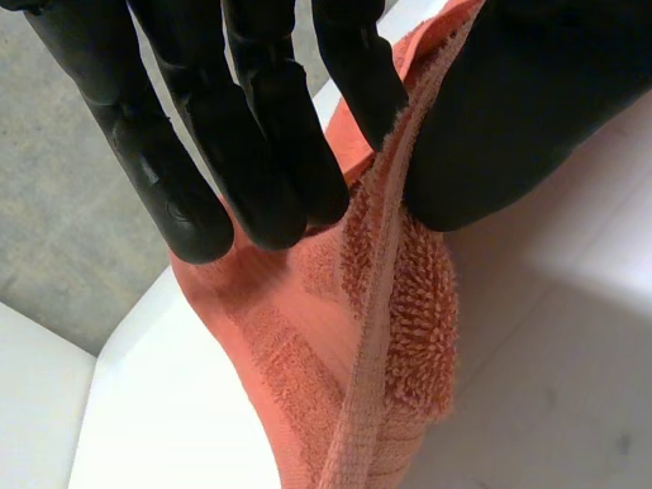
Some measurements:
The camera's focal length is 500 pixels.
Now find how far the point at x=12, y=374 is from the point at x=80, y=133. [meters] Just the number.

0.283

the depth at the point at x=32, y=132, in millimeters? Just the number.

583

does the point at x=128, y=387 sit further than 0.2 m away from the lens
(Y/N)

Y

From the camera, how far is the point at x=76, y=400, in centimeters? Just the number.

54.2

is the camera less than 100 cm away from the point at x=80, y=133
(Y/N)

Y

